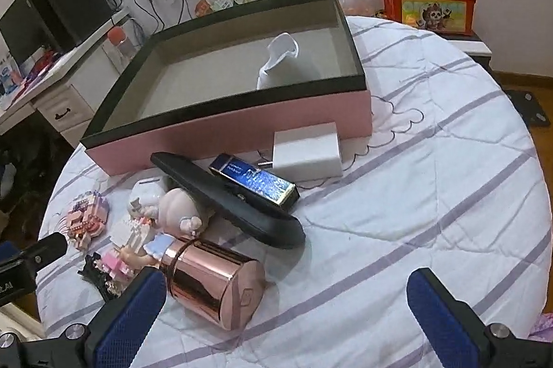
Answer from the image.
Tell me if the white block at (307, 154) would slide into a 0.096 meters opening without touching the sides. yes
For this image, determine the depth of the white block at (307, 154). 205 millimeters.
